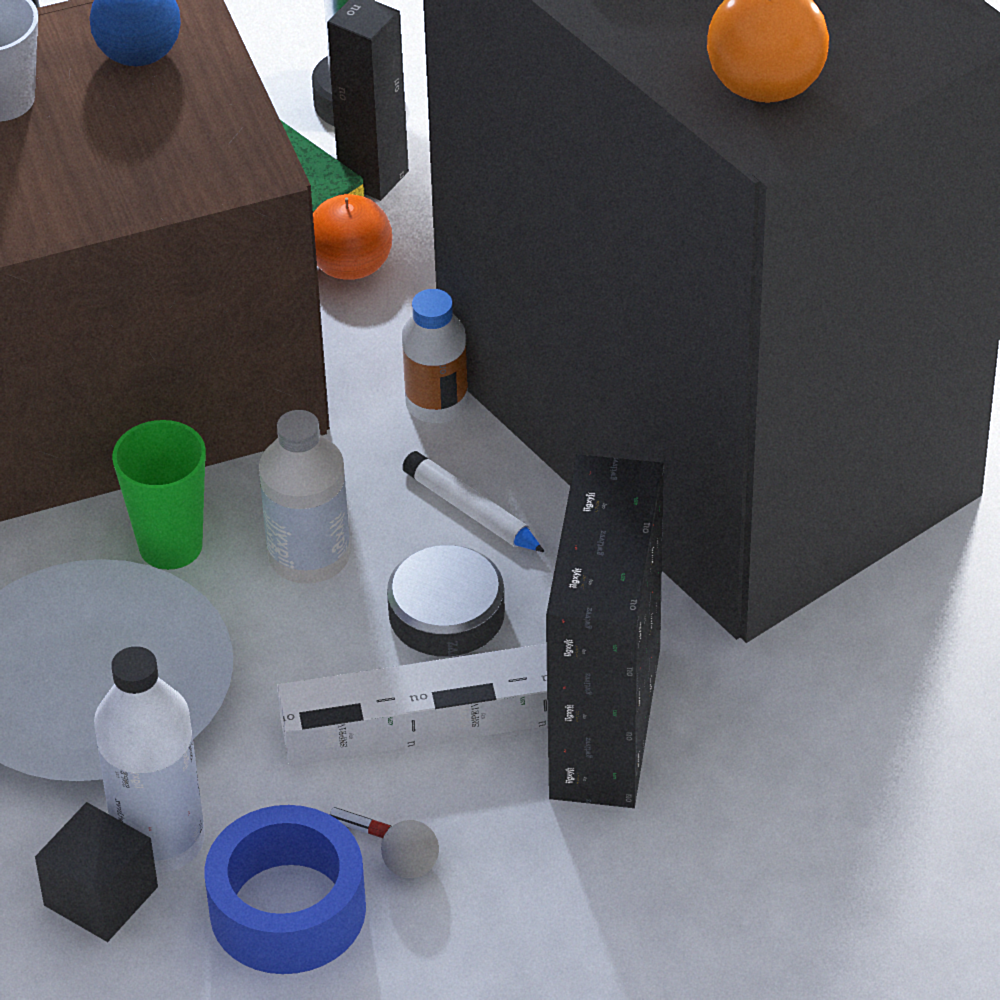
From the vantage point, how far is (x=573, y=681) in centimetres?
253.5

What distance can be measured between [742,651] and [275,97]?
2.325 feet

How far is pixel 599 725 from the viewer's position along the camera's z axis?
8.418 feet

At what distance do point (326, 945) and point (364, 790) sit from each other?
0.150 metres

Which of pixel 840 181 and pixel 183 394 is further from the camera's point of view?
pixel 183 394

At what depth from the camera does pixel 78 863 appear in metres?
2.537

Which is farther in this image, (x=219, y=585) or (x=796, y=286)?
(x=219, y=585)

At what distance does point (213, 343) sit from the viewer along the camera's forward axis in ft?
9.073

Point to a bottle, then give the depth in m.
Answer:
[434, 359], 2.831 m

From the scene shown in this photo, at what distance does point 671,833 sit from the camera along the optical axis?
2614mm

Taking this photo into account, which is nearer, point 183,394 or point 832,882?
point 832,882

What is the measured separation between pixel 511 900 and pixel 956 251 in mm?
541

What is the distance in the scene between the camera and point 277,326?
2.776 metres

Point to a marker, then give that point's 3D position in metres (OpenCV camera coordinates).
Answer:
(470,501), at (-0.022, 0.001, 2.804)

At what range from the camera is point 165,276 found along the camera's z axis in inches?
106.33

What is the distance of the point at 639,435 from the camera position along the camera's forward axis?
8.859 feet

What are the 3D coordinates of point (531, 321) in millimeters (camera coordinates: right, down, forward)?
(23, -131, 2755)

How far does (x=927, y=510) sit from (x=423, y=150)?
22.49 inches

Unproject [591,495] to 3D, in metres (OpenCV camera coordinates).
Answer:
(0.062, -0.003, 2.559)
